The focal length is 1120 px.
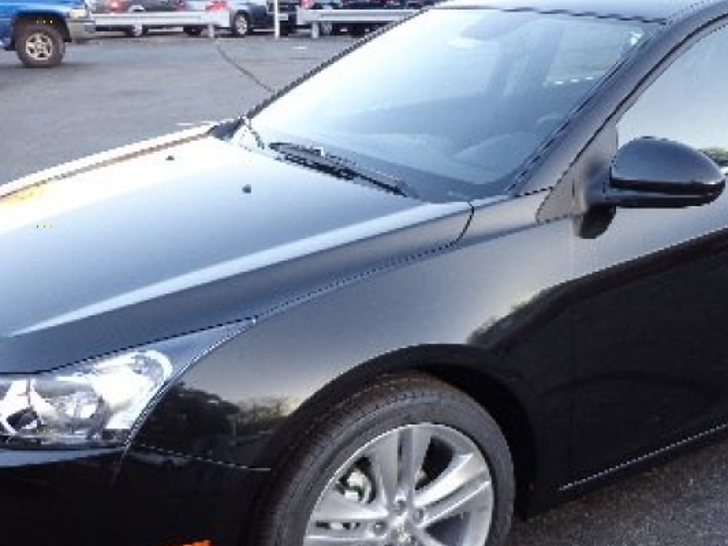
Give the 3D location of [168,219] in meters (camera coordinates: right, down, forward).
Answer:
(-0.52, -0.15, 3.09)

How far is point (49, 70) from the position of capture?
19.9 metres

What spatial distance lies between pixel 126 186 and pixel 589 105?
1414 mm

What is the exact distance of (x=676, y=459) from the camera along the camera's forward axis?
3338 mm

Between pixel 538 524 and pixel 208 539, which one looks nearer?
pixel 208 539

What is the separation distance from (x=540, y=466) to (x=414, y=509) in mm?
405

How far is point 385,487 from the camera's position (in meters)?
2.72

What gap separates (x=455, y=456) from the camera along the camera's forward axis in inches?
111

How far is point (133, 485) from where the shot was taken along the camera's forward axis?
7.97 ft

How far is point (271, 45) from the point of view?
2655 cm

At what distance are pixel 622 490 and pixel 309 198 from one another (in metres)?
1.44

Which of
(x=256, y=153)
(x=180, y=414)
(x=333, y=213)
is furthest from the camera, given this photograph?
(x=256, y=153)

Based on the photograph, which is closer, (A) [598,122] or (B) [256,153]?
(A) [598,122]

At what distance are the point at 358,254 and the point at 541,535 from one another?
1.20 metres

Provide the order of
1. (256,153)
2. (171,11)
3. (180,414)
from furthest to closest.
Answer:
(171,11), (256,153), (180,414)

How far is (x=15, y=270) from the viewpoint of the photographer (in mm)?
2862

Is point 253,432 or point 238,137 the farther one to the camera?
point 238,137

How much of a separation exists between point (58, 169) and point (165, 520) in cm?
186

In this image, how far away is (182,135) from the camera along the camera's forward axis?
13.9 ft

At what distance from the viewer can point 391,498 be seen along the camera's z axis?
2.74m

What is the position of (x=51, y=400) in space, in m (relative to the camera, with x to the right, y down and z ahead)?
(-0.66, 0.27, 2.46)

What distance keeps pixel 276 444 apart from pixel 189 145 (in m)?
1.76

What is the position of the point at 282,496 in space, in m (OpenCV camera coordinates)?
(-0.18, 0.50, 2.55)
